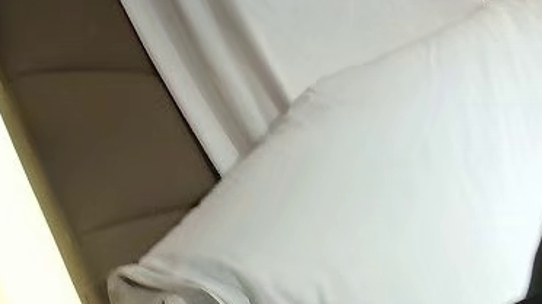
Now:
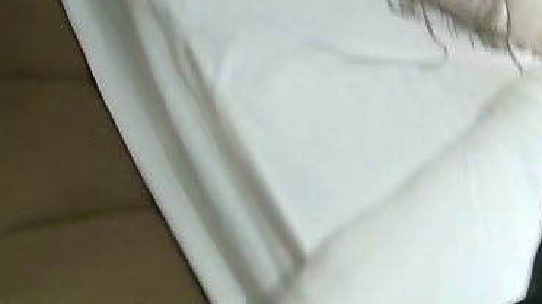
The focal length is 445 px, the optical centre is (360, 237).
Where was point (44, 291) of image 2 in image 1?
[63, 122]
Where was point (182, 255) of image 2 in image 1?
[180, 112]
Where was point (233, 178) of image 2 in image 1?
[227, 39]
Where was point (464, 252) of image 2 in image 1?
[421, 102]
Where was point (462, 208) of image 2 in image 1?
[422, 73]
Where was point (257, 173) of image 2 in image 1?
[249, 34]
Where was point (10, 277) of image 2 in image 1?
[33, 107]
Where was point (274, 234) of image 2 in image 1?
[263, 87]
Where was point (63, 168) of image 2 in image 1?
[72, 24]
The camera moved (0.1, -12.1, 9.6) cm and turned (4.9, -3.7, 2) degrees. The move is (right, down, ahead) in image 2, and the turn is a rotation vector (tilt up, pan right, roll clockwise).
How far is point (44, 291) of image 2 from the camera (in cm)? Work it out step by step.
In image 1: (63, 122)
Lens distortion: small
With the camera's turn undone = (63, 122) rotated by (-4.9, 3.7, -2) degrees = (104, 175)
Shift in y = 175 - 291 = -116 px
Pixels from centre = 175 - 237 = -62 px
Depth = (focal length * move down - pixels from centre * move ahead) / shift = (445 * (-12.1) - (-62) * 9.6) / (-116) = (-5384.5 - (-595.2)) / (-116) = -4789.3 / (-116) = 41.3 cm
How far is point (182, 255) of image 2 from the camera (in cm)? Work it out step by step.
In image 1: (180, 112)
Lens distortion: small
With the camera's turn undone = (180, 112) rotated by (-4.9, 3.7, -2) degrees = (212, 160)
Shift in y = 160 - 255 = -95 px
Pixels from centre = 160 - 237 = -77 px
Depth = (focal length * move down - pixels from centre * move ahead) / shift = (445 * (-12.1) - (-77) * 9.6) / (-95) = (-5384.5 - (-739.2)) / (-95) = -4645.3 / (-95) = 48.9 cm
